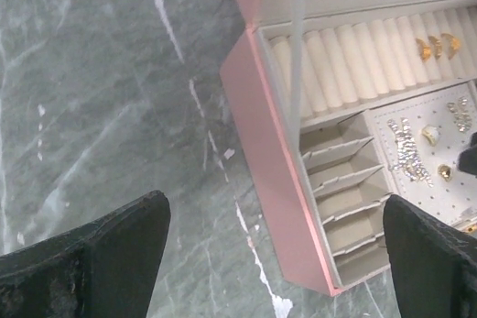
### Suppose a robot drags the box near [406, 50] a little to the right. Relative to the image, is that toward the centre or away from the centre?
Away from the centre

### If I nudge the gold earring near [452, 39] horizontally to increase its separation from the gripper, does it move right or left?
Right

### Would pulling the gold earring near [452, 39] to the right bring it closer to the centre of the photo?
No

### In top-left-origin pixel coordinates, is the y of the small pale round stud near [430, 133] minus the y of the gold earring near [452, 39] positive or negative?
Positive

